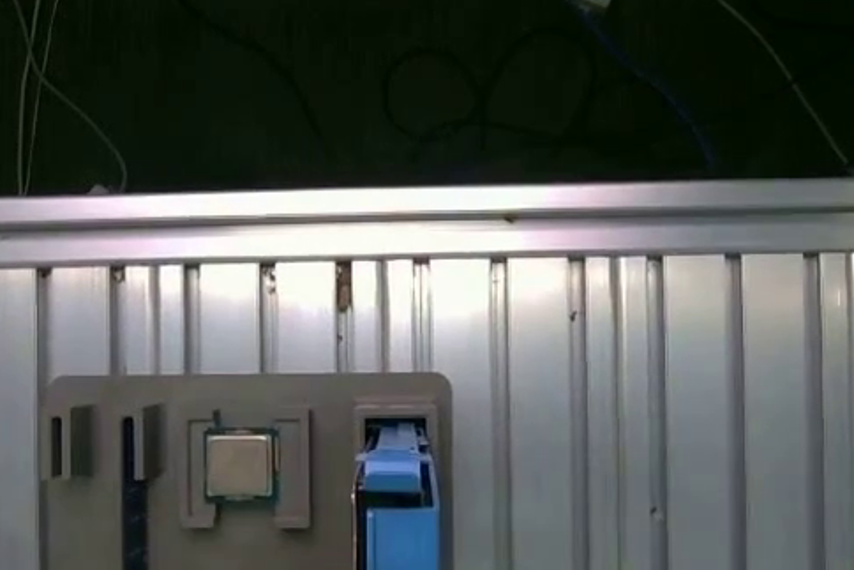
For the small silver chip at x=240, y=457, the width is 0.032 m.
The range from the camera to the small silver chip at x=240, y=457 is 0.342 m.
